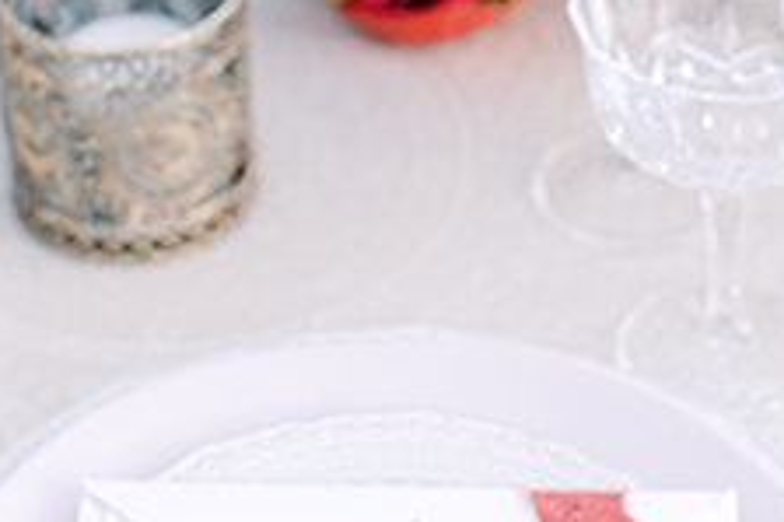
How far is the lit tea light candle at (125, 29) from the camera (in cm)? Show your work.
Edge pixels: (63, 39), (187, 29)
True size ≈ 4.9 cm
Apparent size = √((187 - 63)² + (39 - 29)²) = 124 px
Focal length ≈ 2330 px
Depth = focal length × true size / apparent size = 2330 × 4.9 / 124 = 92.1 cm
